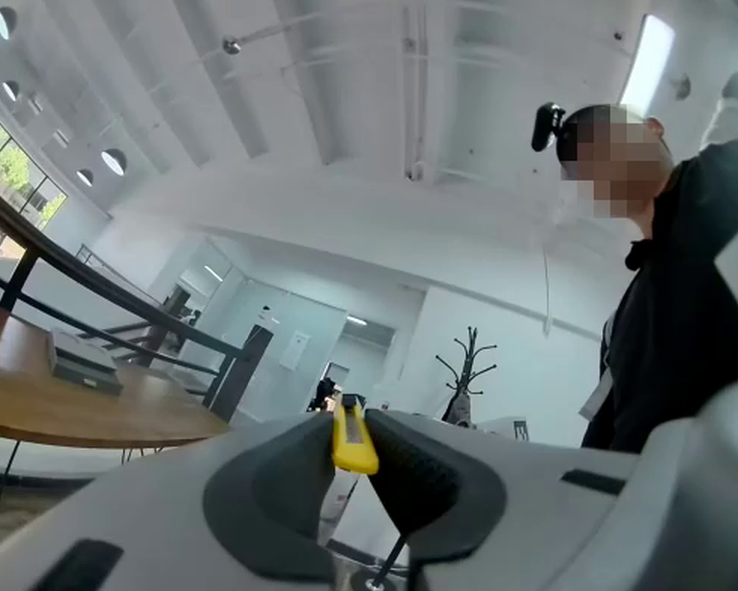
How far are the spot at column 280, row 229 and the spot at column 337, row 133 from each other (feet)?
Answer: Approx. 4.8 feet.
Which of the spot at column 268, row 391 and the spot at column 447, row 182 is at the front, depth-wise?
Answer: The spot at column 447, row 182.
how far apart the spot at column 325, row 340 and the spot at column 190, row 142
(Unit: feet)
Answer: Approx. 15.0 feet.
how far away is the spot at column 337, row 133 from the camera in this shot
(Unit: feet)
Answer: Approx. 8.4 feet.
What is the depth value of the spot at column 190, row 142 (feet)?
Answer: Approx. 10.0 feet.
For the log: distance between the spot at column 447, row 182 and the spot at column 268, row 391 (feet)?
Answer: Approx. 13.7 feet.
Which lies at the greater depth: the spot at column 462, row 106 or the spot at column 325, row 340?
Answer: The spot at column 325, row 340.
Can you tell how far the spot at column 280, row 229 is from the camera (feet)?
Answer: Approx. 7.8 feet.
